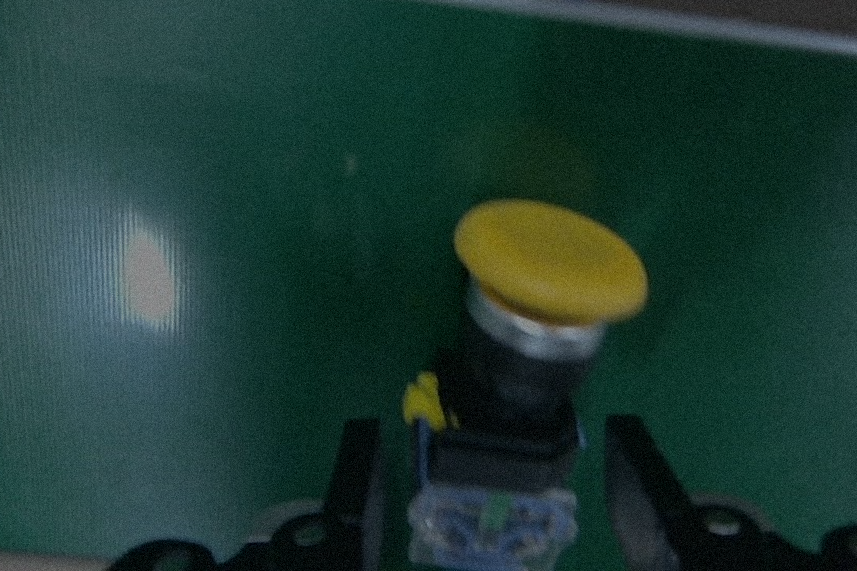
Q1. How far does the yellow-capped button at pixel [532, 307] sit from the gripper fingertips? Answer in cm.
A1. ~4.0 cm

